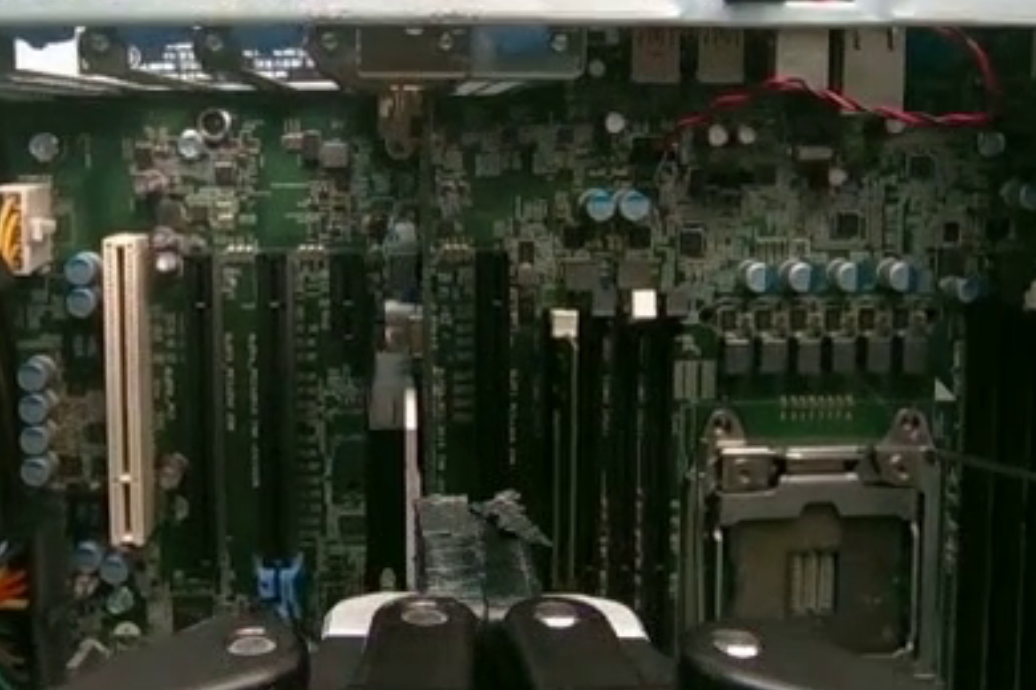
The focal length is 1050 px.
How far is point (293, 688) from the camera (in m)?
0.096
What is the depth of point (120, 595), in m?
0.301
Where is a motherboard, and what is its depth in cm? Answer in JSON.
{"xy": [622, 303], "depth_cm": 29.3}
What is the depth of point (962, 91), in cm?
29.9
